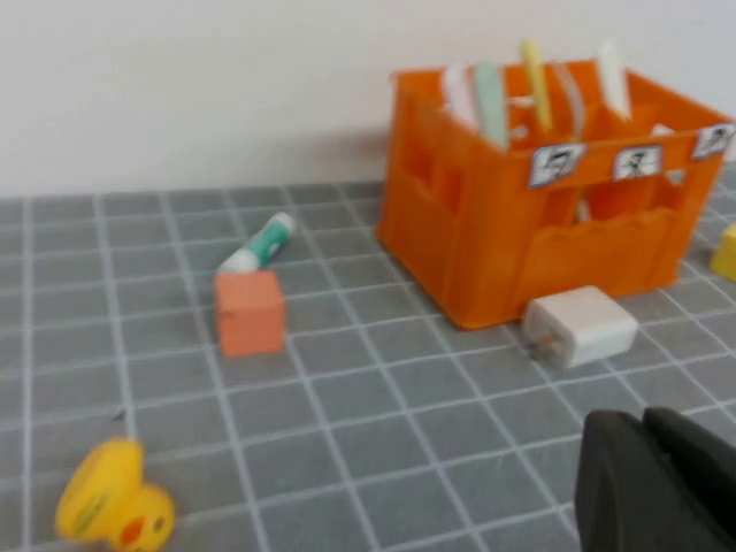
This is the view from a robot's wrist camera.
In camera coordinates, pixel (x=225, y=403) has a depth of 40.5 cm.
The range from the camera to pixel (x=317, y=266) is 53.6 cm.
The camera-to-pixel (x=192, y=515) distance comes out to 33.9 cm.
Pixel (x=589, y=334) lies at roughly 45.4 cm from the camera.
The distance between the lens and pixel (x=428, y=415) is 41.4 cm.
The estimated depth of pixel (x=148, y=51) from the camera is 53.7 cm.
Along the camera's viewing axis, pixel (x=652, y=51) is 68.2 cm out.
